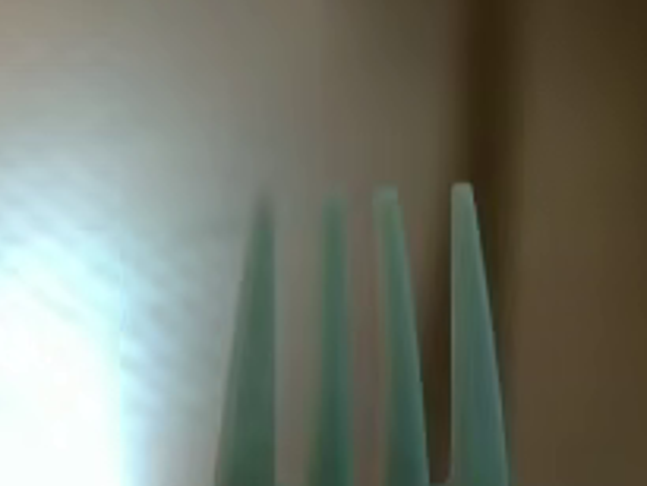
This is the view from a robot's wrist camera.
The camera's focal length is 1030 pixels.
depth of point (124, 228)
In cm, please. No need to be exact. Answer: approximately 22 cm
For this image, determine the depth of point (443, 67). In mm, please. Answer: approximately 219 mm
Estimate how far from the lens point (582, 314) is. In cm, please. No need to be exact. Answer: approximately 24 cm
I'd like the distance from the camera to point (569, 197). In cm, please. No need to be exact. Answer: approximately 23 cm
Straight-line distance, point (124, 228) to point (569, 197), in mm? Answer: approximately 99 mm
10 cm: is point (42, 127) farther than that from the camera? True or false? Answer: true
